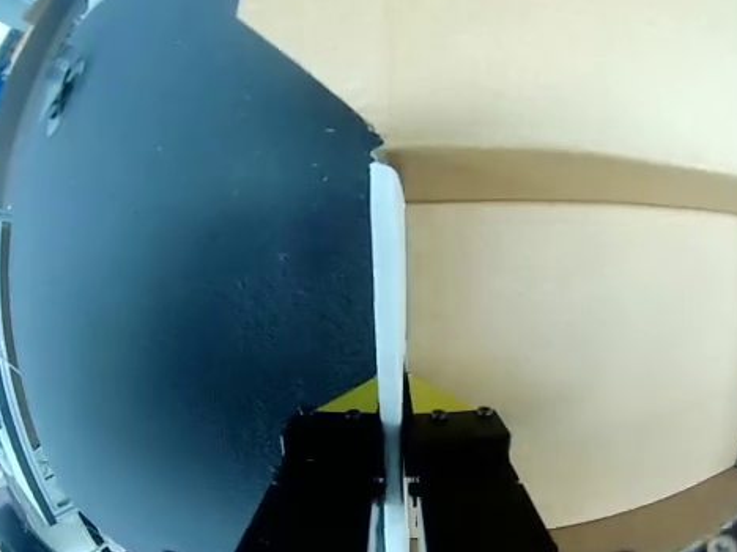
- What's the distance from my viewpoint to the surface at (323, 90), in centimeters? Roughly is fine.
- Around 13 cm
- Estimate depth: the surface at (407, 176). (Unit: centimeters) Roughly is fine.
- Around 10 cm
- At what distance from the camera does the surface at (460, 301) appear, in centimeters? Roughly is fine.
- Around 11 cm
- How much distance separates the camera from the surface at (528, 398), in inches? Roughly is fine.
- Around 4 in
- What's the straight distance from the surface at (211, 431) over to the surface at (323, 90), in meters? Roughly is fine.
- Around 0.17 m
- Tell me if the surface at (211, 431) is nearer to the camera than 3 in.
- No
